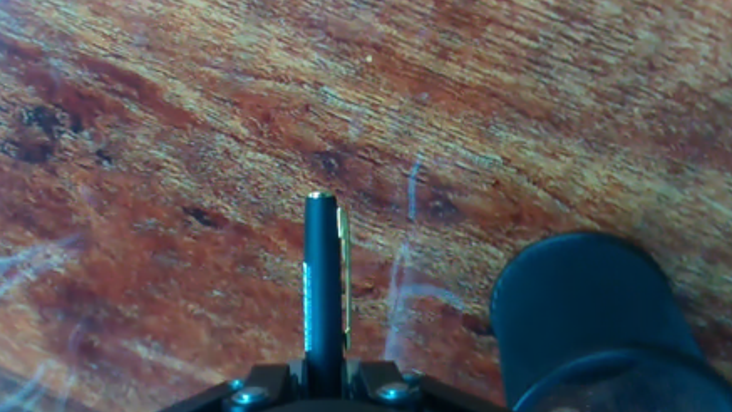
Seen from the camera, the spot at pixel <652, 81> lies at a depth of 13 in.
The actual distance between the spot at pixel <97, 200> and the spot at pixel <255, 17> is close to 5 in.
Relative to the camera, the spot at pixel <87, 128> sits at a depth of 14 in.
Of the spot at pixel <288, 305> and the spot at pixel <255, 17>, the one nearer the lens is the spot at pixel <255, 17>.
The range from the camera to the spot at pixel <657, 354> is 11 in.
